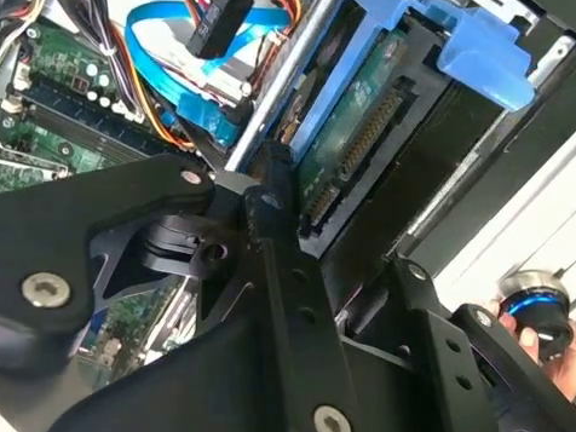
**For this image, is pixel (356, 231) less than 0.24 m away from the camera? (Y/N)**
Y

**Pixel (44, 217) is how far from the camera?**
7.7 cm

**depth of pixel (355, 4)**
16.5 cm

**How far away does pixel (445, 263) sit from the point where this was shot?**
21.2 cm

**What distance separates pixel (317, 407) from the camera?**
6.4 cm

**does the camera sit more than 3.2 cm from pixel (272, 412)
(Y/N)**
Y

